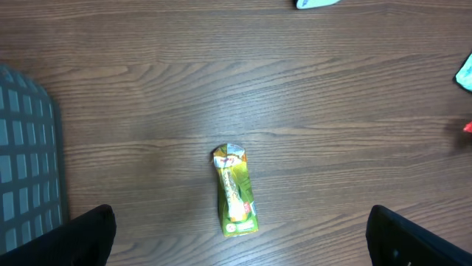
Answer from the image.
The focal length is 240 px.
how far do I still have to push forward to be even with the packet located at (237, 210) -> about 0.200 metres
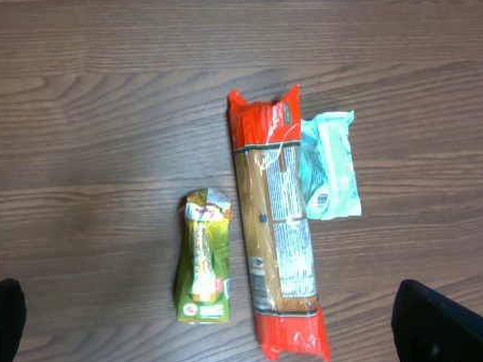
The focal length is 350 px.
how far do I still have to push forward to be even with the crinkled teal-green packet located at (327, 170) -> about 0.287 metres
